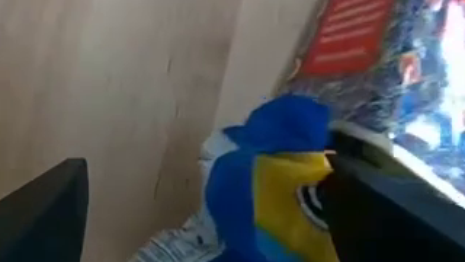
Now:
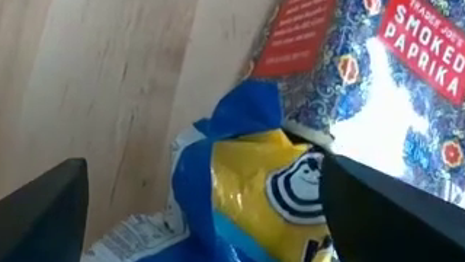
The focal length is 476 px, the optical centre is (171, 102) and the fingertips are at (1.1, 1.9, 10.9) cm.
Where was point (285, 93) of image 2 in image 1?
[339, 94]
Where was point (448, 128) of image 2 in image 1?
out of view
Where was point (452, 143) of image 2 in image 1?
out of view
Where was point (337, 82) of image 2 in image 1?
[398, 81]
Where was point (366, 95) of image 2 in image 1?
[429, 95]
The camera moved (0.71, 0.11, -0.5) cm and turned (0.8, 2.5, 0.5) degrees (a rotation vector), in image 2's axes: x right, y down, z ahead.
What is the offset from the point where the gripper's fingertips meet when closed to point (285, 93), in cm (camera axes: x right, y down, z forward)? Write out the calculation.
Same point in image 1: (339, 94)
Lens distortion: small
With the camera's turn undone = (339, 94) rotated by (-0.8, -2.5, -0.5) degrees = (316, 99)
Shift in x = 316 - 285 = 31 px
Pixels from centre = 316 - 171 = 145 px
Depth = (focal length * move right - pixels from centre * move ahead) / shift = (476 * 0.71 - 145 * (-0.5)) / 31 = (337.96 - (-72.5)) / 31 = 410.46 / 31 = 13.2 cm
Right of the camera = (x - centre x) * depth / focal length = (285 - 171) * 13.2 / 476 = 3.2 cm
Down from the camera = (y - centre y) * depth / focal length = (93 - 102) * 13.2 / 476 = -0.2 cm
Offset = (right, down, depth) - fingertips = (3.2, -0.2, 13.2) - (1.1, 1.9, 10.9) = (2.1, -2.1, 2.3) cm
Is that point where the fingertips would close? no
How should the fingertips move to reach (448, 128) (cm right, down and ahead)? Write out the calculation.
Same point in image 1: out of view, so can't triangulate
Depth by eye ~ 13.4 cm
Right of the camera = (x - centre x) * depth / focal length = (448 - 171) * 13.4 / 476 = 7.8 cm
Down from the camera = (y - centre y) * depth / focal length = (128 - 102) * 13.4 / 476 = 0.7 cm
Offset = (right, down, depth) - fingertips = (7.8, 0.7, 13.4) - (1.1, 1.9, 10.9) = (6.7, -1.2, 2.5) cm
Is that point where the fingertips would close? no
